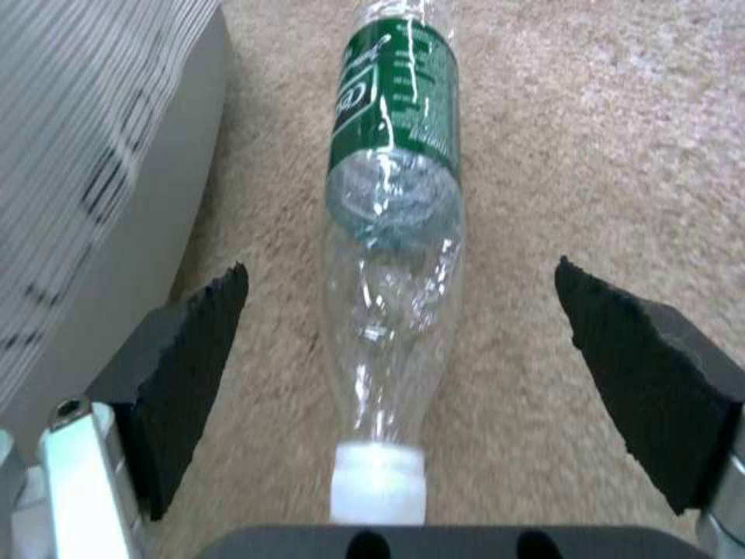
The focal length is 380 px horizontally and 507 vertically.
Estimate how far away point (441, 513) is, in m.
0.138
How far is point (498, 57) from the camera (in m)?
0.233
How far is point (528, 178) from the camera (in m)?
0.192
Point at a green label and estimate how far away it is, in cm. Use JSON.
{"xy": [396, 98], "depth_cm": 14.1}
